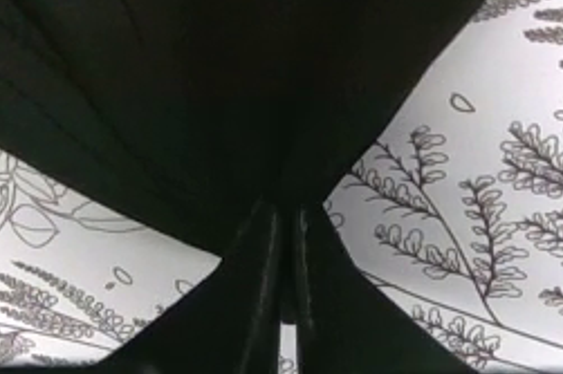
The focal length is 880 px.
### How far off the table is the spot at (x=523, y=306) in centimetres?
About 0.0 cm

